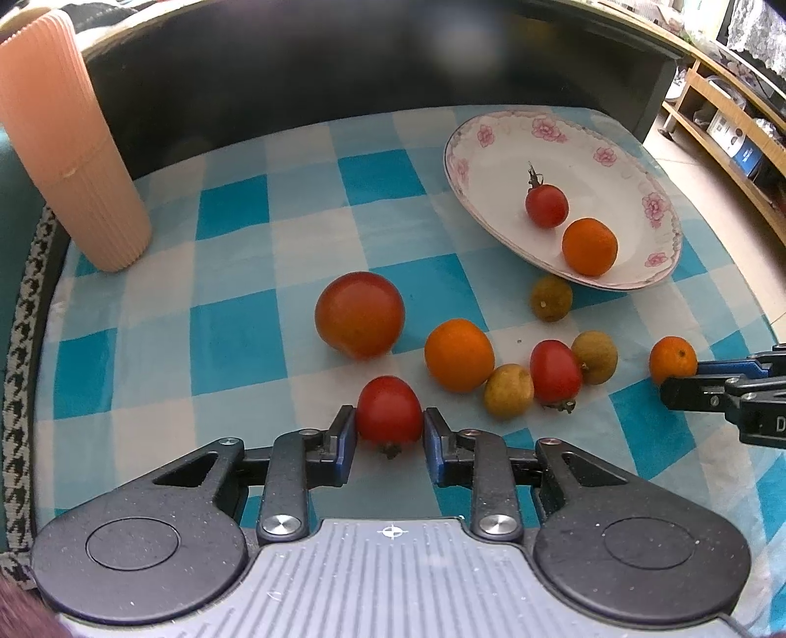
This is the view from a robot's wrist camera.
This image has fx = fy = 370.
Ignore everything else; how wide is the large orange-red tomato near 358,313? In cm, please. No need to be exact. 4
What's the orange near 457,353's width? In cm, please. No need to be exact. 3
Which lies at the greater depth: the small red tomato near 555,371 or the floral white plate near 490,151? floral white plate
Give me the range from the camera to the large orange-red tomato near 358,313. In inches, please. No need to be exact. 7
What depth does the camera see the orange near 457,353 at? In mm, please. 167
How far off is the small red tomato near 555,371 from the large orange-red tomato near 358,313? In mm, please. 100
